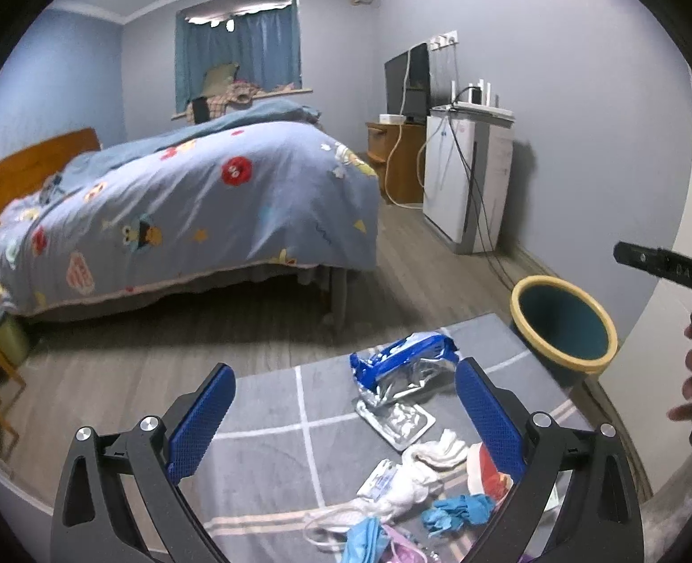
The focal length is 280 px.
1. Which one is closer to the lens, the white appliance at (467, 179) or the blue cartoon duvet at (191, 202), in this image?
The blue cartoon duvet.
2. Which one is closer to the lens, the grey mat at (275, 407) or the yellow-rimmed teal bin at (565, 323), in this image?
The grey mat.
3. Which one is closer to the lens, the silver blister pack at (398, 421) or the spot at pixel (314, 105), in this image?
The silver blister pack at (398, 421).
4. Which one is closer to the lens, the spot at pixel (434, 223) or the spot at pixel (421, 195), in this image?
The spot at pixel (434, 223).
5. Which one is closer to the lens, the spot at pixel (260, 352) or the spot at pixel (258, 185), in this image?
The spot at pixel (258, 185).
6. Which one is closer to the lens, the spot at pixel (110, 311) or the spot at pixel (207, 487), in this image?
The spot at pixel (207, 487).
